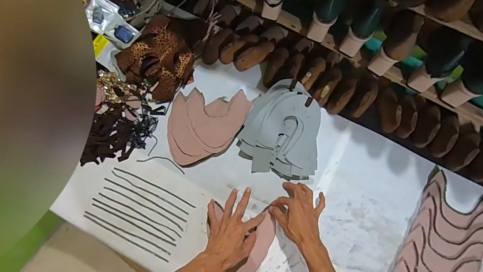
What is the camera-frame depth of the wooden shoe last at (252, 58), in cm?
72.5
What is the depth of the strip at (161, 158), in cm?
64.4
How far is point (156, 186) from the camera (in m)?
0.620
